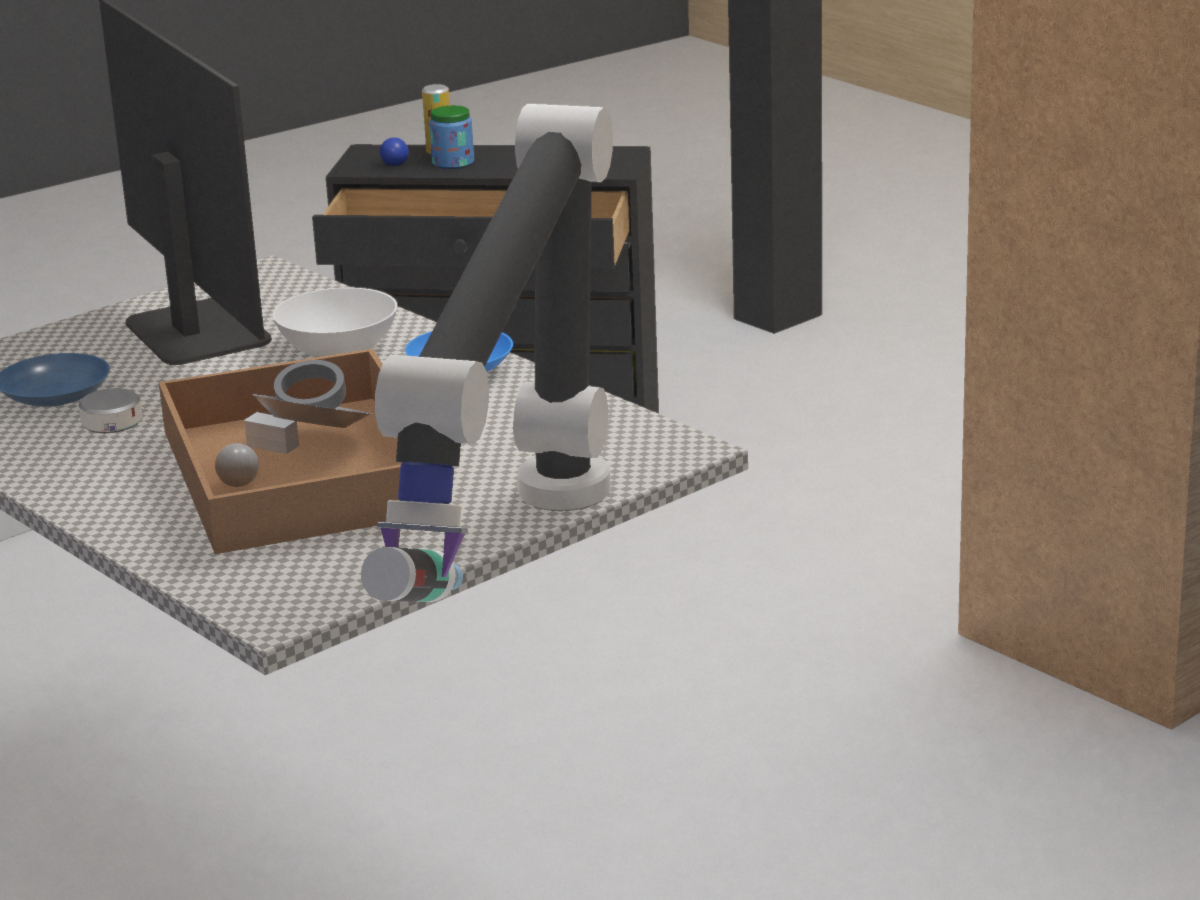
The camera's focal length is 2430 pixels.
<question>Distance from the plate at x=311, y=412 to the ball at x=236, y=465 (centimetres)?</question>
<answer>It comes to 12 cm.</answer>
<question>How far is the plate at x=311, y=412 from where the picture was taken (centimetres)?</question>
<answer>318 cm, roughly.</answer>
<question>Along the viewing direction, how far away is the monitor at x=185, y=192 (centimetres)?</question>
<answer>It's roughly 355 cm from the lens.</answer>
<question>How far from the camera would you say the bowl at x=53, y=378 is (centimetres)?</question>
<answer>352 cm from the camera.</answer>
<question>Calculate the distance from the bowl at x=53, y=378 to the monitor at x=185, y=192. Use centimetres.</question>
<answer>It comes to 33 cm.</answer>
